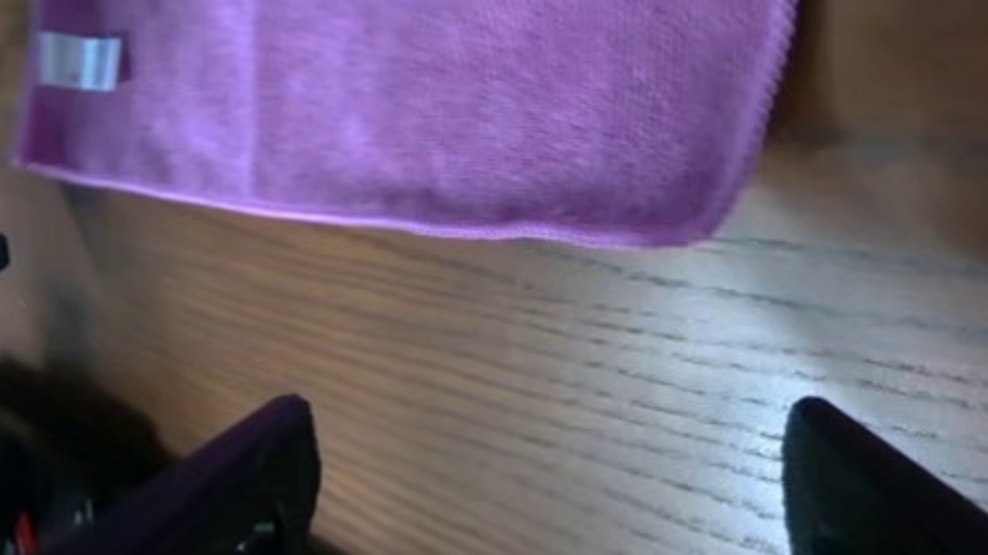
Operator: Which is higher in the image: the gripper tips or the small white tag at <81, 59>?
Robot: The small white tag at <81, 59>
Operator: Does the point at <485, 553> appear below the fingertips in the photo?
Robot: Yes
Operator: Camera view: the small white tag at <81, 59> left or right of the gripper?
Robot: Left
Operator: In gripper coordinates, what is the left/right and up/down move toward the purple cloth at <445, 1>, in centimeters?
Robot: Left by 2.5 cm, up by 4.0 cm
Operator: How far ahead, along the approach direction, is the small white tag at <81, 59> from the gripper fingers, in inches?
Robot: 8.1 in
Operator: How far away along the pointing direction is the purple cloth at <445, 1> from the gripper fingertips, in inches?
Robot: 4.4 in
